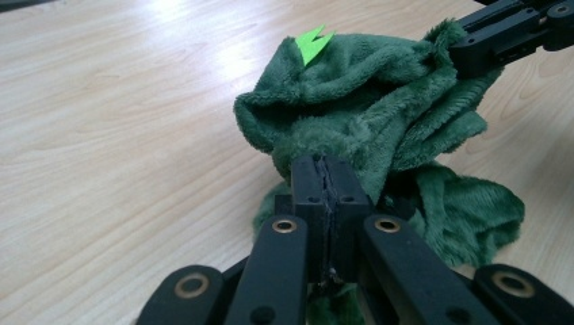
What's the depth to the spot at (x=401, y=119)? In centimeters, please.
Roughly 14.7 centimeters from the viewpoint.

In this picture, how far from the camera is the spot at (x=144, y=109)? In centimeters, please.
I'd say 26.3 centimeters.

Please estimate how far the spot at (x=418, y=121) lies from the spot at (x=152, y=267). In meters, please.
Roughly 0.180 meters in a straight line.

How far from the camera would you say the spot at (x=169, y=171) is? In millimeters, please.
I'd estimate 225 millimeters.

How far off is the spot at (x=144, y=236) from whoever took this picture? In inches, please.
It's roughly 7.6 inches from the lens.

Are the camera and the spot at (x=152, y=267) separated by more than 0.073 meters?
yes

